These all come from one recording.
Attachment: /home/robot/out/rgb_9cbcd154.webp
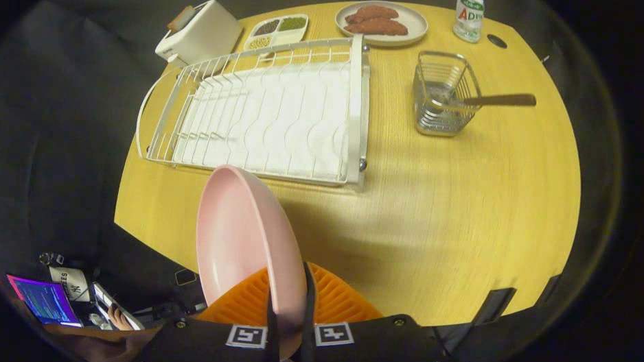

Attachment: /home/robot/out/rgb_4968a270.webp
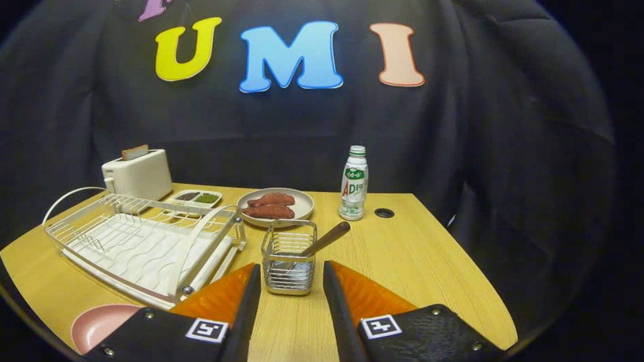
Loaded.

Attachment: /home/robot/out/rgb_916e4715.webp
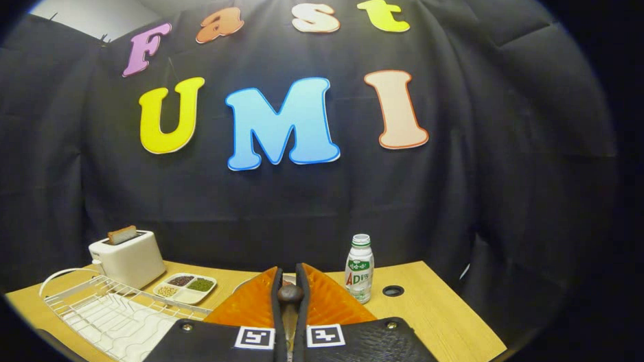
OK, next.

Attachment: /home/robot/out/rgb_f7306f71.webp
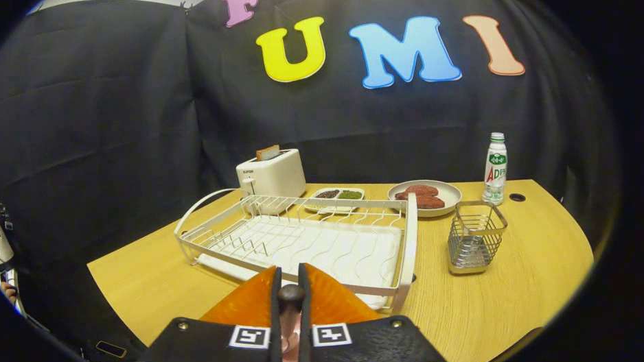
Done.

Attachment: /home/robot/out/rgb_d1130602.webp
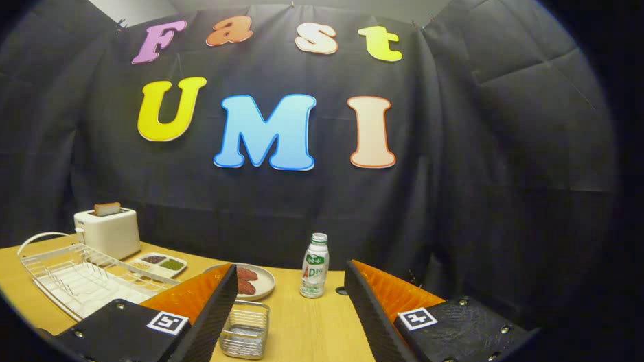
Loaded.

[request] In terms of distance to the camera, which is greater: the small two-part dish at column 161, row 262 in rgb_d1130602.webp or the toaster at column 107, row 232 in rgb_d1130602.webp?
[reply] the small two-part dish
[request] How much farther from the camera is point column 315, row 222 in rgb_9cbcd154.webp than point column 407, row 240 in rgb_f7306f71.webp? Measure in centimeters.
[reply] 9.7 cm
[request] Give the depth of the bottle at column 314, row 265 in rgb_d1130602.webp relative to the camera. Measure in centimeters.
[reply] 48.9 cm
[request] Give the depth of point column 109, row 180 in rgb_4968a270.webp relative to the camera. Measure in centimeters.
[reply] 39.3 cm
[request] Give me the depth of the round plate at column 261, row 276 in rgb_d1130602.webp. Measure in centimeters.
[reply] 56.3 cm
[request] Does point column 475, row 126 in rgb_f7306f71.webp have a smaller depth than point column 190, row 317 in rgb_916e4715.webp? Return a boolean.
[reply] false
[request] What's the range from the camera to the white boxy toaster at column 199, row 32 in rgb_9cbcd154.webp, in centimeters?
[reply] 32.9 cm
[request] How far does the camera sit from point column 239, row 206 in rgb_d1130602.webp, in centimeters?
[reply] 69.6 cm
